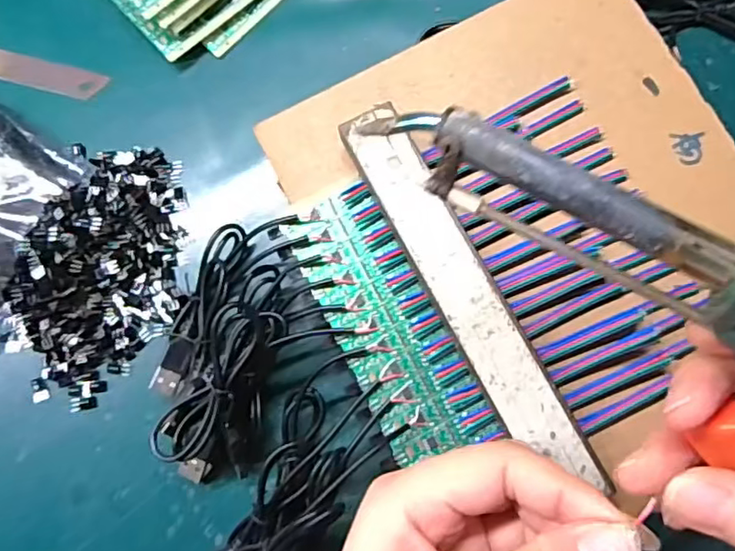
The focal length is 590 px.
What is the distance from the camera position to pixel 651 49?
29.5cm

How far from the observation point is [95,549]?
0.304 meters

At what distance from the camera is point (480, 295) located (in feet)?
0.845

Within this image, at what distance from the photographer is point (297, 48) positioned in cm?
34.9

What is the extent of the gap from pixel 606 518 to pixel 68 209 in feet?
0.952

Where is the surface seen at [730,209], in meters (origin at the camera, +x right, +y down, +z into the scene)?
(0.176, -0.032, 0.279)

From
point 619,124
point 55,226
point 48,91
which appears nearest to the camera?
point 619,124

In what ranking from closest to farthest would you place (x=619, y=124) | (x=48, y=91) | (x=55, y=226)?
(x=619, y=124)
(x=55, y=226)
(x=48, y=91)

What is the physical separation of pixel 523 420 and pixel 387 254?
0.320 ft

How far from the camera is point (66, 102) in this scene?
0.347 meters

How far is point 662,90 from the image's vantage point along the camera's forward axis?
292 mm

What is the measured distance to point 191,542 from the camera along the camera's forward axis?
302 mm

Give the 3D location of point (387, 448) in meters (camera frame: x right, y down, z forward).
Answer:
(0.009, 0.077, 0.269)

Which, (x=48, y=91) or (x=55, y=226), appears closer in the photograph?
(x=55, y=226)

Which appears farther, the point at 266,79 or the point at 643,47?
the point at 266,79

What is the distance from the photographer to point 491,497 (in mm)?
194

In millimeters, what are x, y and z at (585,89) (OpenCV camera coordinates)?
(110, -94, 292)

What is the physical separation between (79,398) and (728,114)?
389 mm

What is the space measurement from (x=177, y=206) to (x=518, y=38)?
20.5 centimetres

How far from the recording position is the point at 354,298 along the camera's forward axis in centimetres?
28.1

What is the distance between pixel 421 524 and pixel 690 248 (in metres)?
0.117

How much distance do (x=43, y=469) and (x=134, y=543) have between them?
2.43 inches

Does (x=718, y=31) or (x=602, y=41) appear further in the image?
(x=718, y=31)
